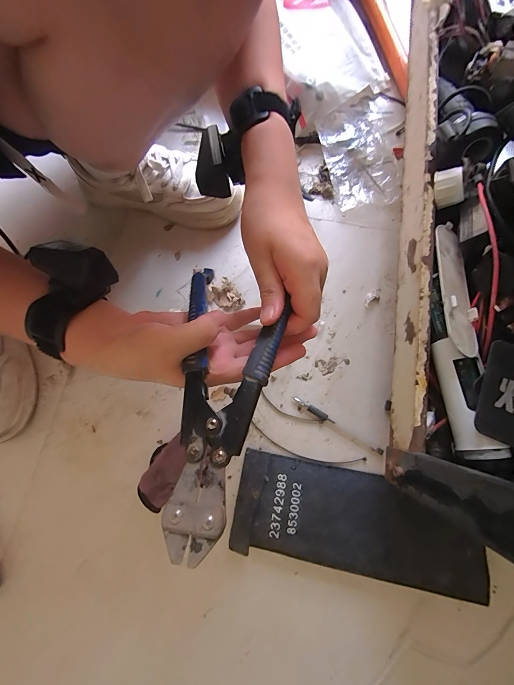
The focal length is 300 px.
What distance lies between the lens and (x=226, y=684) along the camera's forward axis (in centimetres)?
35.5

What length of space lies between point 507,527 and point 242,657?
15.14 inches

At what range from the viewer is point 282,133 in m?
0.250

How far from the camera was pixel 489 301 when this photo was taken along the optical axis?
0.888 ft

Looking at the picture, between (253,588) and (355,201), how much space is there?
1.817 feet

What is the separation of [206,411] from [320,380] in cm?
24.9

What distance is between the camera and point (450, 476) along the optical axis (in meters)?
0.202

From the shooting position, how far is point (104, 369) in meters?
0.241

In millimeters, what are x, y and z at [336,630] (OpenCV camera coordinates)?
(94, 342, 360)

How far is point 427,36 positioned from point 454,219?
23.9 cm

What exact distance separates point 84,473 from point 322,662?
0.375 meters

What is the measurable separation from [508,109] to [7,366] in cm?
64.4

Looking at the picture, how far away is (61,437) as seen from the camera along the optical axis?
1.419 ft

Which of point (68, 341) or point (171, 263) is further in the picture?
point (171, 263)

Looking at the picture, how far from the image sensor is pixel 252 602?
1.240ft

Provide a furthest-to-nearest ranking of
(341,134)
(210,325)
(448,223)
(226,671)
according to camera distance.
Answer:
(341,134) > (226,671) > (448,223) > (210,325)

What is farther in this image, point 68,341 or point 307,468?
point 307,468

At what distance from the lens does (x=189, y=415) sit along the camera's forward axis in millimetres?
212

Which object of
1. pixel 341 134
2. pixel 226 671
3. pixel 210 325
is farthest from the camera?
pixel 341 134

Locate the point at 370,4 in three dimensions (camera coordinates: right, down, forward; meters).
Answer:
(0.201, -0.596, 0.536)

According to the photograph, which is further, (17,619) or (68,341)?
(17,619)

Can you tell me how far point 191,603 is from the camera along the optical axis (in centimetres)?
37.4

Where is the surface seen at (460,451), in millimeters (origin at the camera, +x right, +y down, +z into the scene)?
(172, 92, 257)
